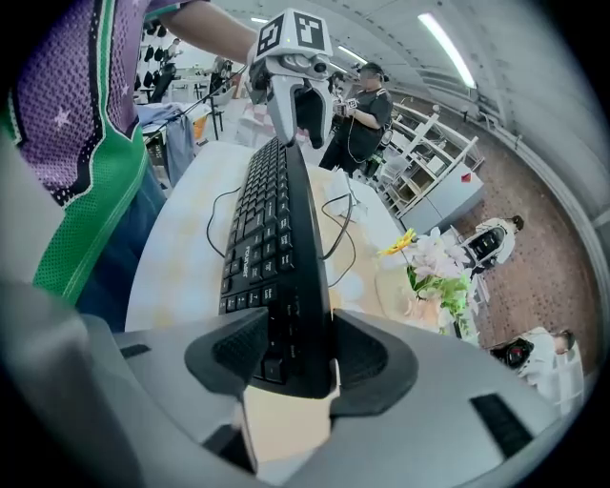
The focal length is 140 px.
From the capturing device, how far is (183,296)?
0.503 ft

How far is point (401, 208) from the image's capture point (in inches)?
97.19

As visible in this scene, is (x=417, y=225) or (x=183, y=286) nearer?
(x=183, y=286)

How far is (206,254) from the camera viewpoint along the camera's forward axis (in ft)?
0.650

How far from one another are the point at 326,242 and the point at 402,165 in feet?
10.164

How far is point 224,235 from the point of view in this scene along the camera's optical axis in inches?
8.99

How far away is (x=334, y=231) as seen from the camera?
34.5 centimetres

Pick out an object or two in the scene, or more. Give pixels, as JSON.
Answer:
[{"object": "keyboard", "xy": [276, 229]}]

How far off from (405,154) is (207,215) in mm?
3629

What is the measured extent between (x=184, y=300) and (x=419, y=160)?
363.1cm

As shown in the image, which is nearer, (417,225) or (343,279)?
(343,279)

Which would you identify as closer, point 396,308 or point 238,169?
point 396,308

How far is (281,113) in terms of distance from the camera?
0.508ft

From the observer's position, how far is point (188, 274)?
0.564ft

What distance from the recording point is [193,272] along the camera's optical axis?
17.6 centimetres

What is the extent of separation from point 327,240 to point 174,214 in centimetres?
30.9

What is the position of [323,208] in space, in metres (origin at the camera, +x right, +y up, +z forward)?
(0.058, 0.086, 0.381)

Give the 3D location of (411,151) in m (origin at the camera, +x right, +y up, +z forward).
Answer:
(2.277, 1.854, 2.291)
